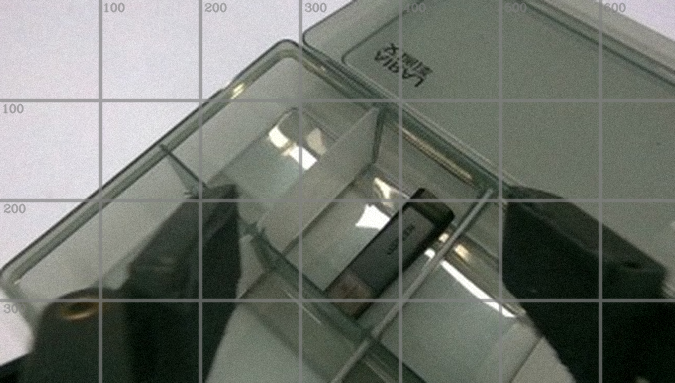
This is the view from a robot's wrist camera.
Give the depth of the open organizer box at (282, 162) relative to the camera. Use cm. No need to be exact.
about 20 cm
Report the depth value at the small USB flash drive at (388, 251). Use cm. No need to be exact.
about 17 cm
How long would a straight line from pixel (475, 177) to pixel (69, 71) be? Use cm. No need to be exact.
about 20 cm
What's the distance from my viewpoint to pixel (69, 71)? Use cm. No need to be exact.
about 22 cm
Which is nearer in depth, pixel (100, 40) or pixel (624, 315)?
pixel (624, 315)
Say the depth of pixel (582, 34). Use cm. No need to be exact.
about 22 cm
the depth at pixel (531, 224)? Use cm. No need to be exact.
about 9 cm
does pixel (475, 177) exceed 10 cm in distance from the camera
yes
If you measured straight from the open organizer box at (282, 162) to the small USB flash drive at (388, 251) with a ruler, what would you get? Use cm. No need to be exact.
about 6 cm
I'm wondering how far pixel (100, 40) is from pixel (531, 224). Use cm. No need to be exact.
about 23 cm
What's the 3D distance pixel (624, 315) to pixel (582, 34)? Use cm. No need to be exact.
about 20 cm
